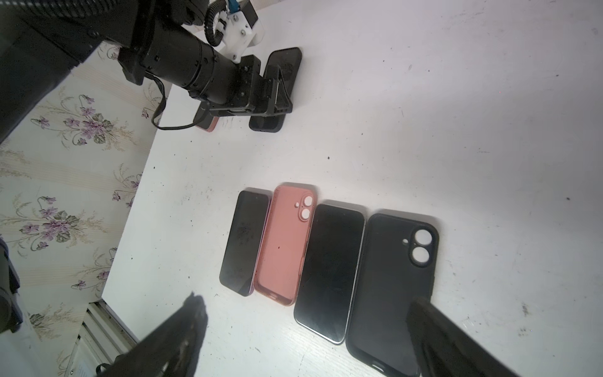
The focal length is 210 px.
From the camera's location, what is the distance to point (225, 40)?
268 mm

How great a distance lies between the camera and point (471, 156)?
22.8 centimetres

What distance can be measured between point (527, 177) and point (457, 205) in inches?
2.47

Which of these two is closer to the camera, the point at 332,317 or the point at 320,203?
the point at 332,317

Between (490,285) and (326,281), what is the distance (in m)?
0.164

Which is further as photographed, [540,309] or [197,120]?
[197,120]

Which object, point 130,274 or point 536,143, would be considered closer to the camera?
point 536,143

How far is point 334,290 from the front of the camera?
258mm

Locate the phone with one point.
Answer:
[283, 63]

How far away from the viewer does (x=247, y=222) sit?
345 mm

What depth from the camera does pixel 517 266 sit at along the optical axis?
19.3 centimetres

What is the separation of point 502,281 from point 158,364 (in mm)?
263

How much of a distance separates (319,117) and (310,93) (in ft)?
0.163

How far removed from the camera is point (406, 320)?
82mm

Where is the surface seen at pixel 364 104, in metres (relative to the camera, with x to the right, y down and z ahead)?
(0.084, -0.109, 0.302)

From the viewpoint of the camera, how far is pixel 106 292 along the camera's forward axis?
52.1cm

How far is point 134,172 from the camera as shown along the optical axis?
1.982 ft

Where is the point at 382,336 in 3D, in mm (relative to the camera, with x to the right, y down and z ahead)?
(82, 150, 225)
